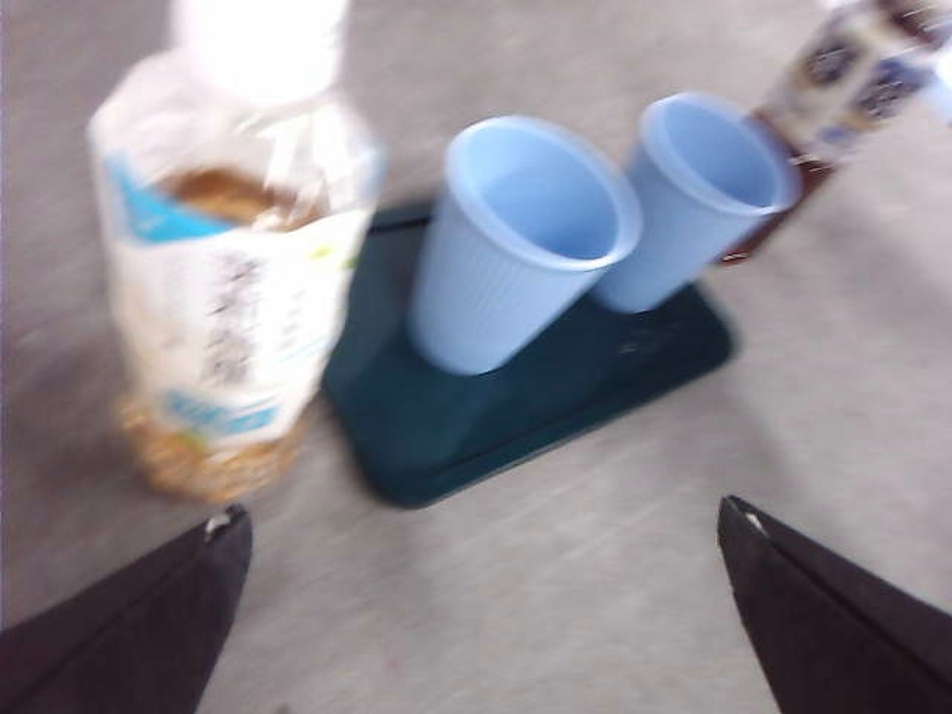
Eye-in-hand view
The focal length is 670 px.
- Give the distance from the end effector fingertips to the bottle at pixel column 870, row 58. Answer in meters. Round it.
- 0.37 m from the fingertips.
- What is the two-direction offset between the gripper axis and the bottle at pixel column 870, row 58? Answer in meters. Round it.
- The gripper should go 0.20 m to the right and 0.09 m up.
